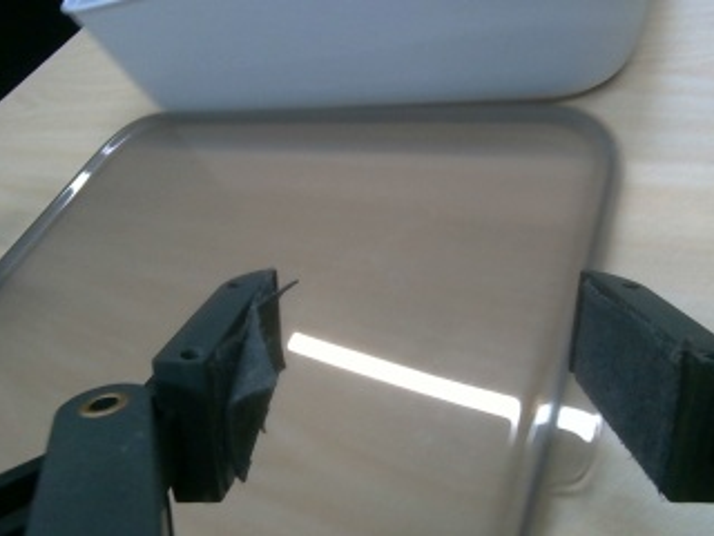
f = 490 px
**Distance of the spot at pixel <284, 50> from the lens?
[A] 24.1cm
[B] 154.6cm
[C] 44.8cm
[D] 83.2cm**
[A] 24.1cm

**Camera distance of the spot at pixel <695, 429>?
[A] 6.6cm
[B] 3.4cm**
[A] 6.6cm

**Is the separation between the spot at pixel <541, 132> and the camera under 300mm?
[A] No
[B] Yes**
[B] Yes

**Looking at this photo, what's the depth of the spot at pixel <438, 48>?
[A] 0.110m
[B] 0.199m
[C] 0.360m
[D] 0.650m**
[B] 0.199m

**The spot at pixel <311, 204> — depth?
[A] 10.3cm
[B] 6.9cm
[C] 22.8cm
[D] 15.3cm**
[C] 22.8cm

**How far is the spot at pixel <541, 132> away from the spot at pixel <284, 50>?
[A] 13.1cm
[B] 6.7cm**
[A] 13.1cm

